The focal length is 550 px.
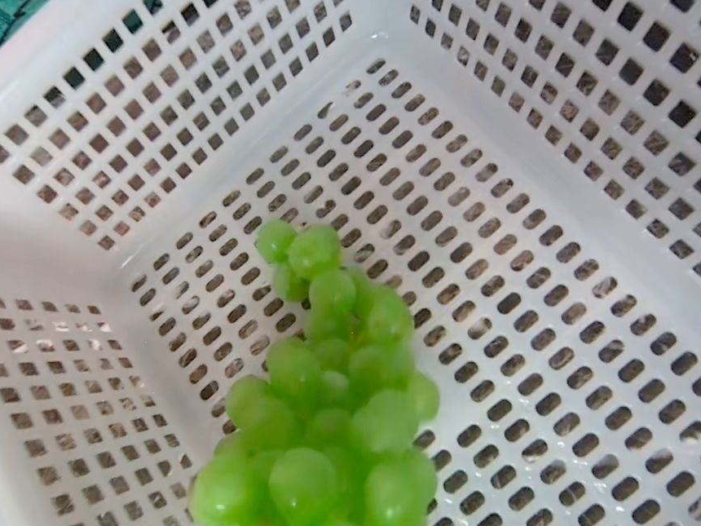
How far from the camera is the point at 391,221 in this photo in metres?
0.27

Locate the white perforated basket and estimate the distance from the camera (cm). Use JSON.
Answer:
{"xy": [660, 147], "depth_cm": 22.5}

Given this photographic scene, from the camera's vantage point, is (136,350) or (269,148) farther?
(269,148)

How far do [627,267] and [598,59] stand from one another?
80 millimetres

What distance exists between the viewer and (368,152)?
0.28 meters

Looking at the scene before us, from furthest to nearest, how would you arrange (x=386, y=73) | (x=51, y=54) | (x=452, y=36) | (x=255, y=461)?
(x=386, y=73) > (x=452, y=36) > (x=51, y=54) > (x=255, y=461)

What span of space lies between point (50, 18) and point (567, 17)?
19.0 cm

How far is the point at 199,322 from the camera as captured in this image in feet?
0.87

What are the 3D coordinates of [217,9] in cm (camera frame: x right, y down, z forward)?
(-5.5, -9.4, 22.0)

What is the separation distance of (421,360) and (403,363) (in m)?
0.04

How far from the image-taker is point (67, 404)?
19.4 cm

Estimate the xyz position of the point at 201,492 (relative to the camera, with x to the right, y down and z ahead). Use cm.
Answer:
(-4.5, 6.4, 15.5)

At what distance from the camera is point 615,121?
227mm

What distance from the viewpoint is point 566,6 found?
0.737ft

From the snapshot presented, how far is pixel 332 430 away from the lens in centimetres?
17.6

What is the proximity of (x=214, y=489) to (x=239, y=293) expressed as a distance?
121 millimetres

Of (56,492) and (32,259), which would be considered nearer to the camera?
(56,492)

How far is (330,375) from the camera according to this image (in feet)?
0.65
